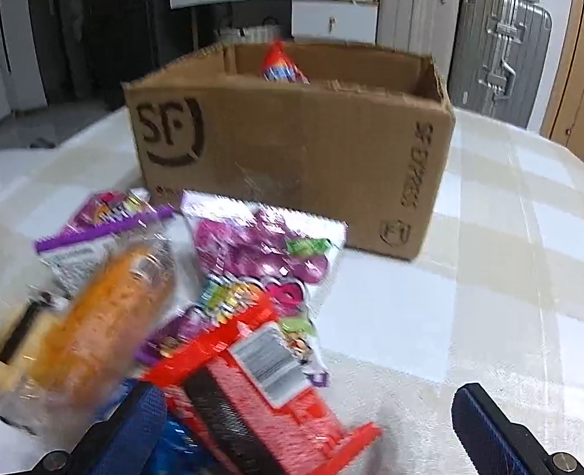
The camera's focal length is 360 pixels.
The distance from the camera to pixel 248,232 is 17.6cm.
The distance from the camera to pixel 348,127 is 17.0cm.
The distance from the camera to pixel 154,17 is 137.9cm.
The distance from the camera to pixel 119,285 is 14.4cm.
The distance from the camera to pixel 285,62 is 26.2cm.
The distance from the camera to pixel 324,93 is 16.4cm.
The camera is separated from pixel 145,2 by 132.7cm.
